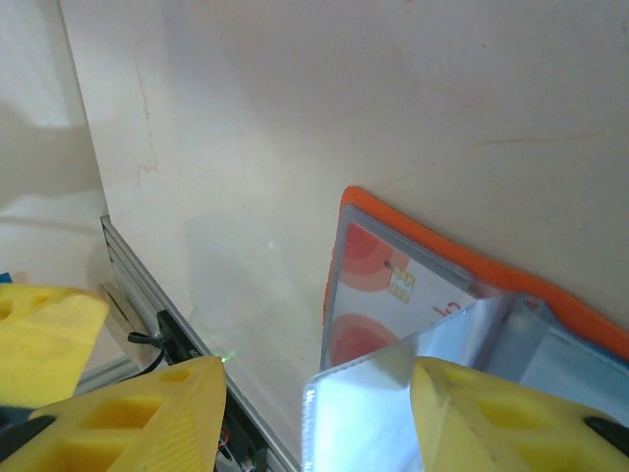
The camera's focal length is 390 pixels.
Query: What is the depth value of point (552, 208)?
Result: 9.4 cm
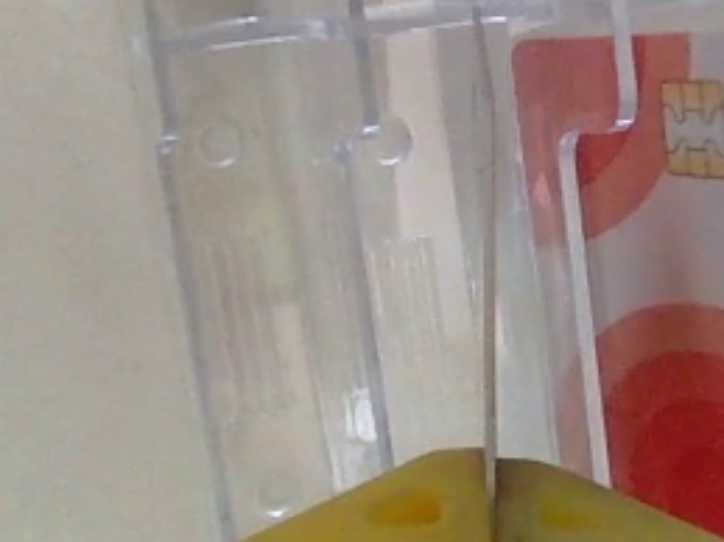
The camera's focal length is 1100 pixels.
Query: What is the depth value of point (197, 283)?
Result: 18.8 cm
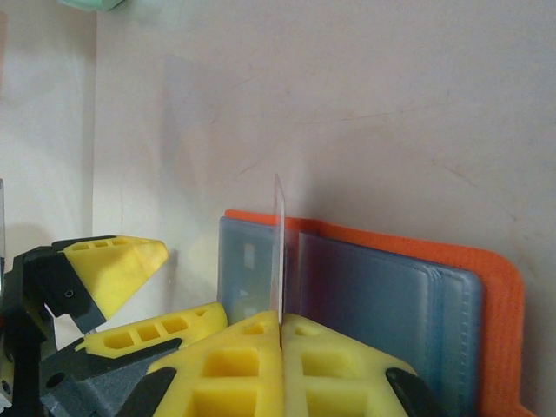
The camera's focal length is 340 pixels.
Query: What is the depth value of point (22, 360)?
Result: 15.7 cm
